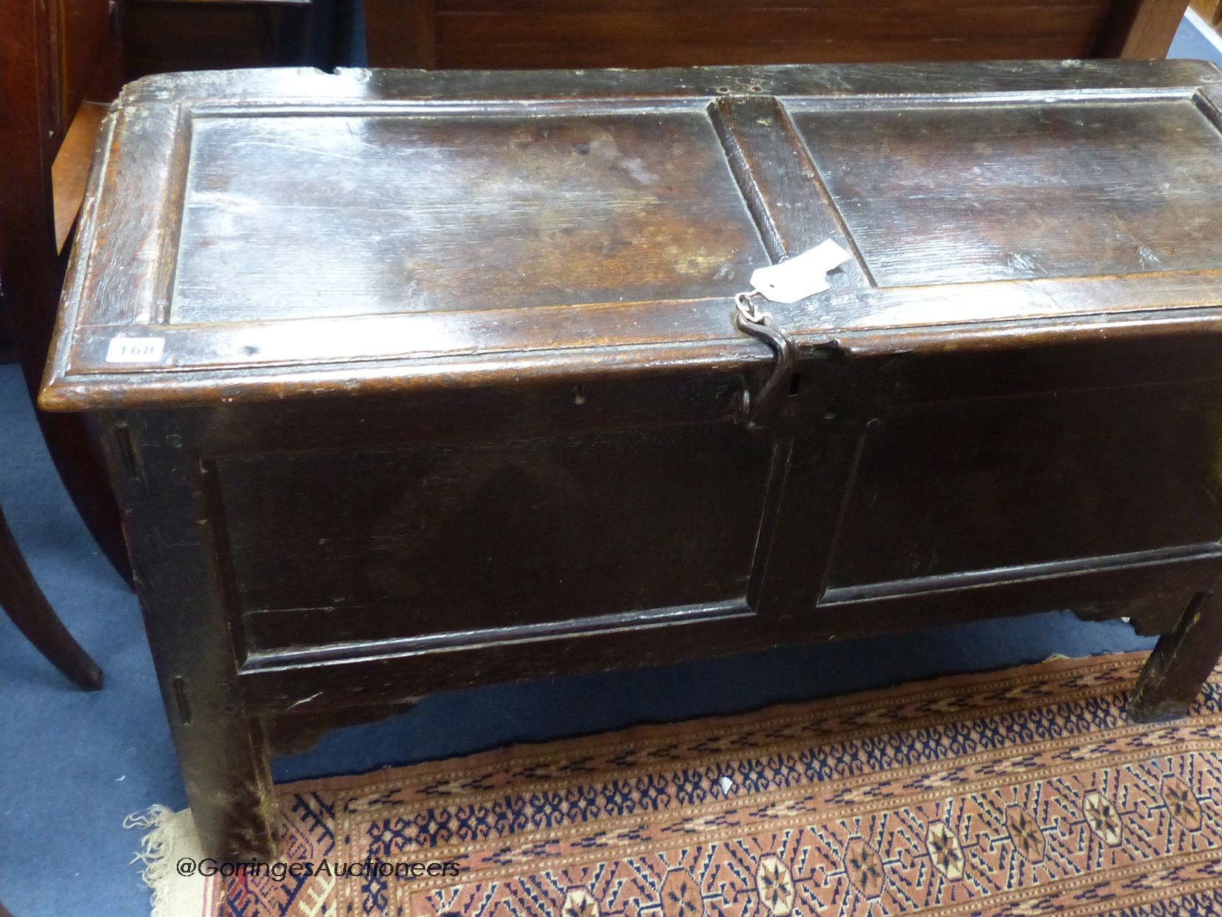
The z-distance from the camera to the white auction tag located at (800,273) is 1.5 m.
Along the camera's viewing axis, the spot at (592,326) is 1.4 m out.
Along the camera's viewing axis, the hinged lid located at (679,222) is 1.5 m out.
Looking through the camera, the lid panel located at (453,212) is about 1.5 m away.
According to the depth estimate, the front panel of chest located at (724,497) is 1.6 m from the camera.
